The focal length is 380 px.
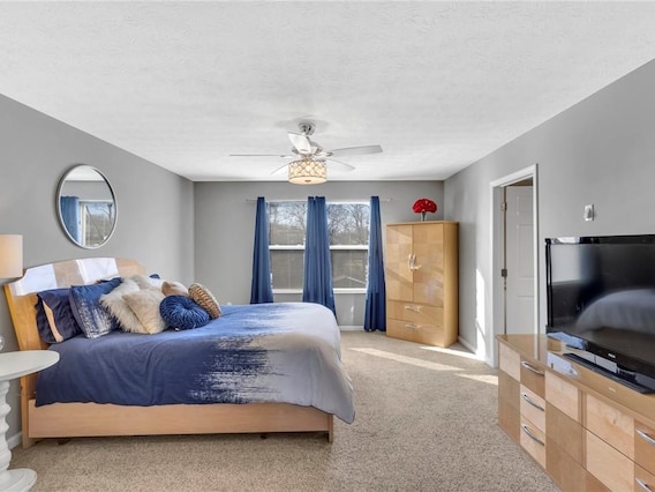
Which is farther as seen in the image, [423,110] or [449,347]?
[449,347]

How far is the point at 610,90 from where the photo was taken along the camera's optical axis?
7.93ft

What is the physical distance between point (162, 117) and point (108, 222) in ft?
4.53

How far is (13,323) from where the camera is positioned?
2683 mm

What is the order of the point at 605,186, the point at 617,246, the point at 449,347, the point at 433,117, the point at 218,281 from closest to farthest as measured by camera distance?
the point at 617,246
the point at 605,186
the point at 433,117
the point at 449,347
the point at 218,281

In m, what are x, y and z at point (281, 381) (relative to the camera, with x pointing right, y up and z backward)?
(-0.31, -0.94, -2.67)

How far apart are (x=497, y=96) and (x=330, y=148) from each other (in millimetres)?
1787

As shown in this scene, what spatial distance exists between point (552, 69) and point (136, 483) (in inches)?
136

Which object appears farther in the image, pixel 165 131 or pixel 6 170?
pixel 165 131

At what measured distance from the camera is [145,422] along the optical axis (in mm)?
2727

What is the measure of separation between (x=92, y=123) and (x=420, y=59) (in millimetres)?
2679

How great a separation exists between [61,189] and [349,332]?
427 cm

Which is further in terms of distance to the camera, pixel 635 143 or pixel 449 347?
pixel 449 347

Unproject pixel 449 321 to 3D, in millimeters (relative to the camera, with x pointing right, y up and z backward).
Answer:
(1693, -1051, -5331)

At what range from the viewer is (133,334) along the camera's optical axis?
115 inches

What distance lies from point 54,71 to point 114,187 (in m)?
1.87

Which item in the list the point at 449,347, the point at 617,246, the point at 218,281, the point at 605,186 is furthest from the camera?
the point at 218,281

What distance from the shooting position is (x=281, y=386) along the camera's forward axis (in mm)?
2662

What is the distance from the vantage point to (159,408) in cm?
272

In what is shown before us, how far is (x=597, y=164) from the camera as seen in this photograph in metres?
2.54

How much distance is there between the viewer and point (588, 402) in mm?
1938

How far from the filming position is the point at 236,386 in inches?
105

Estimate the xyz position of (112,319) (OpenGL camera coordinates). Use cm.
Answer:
(-167, -57, -301)
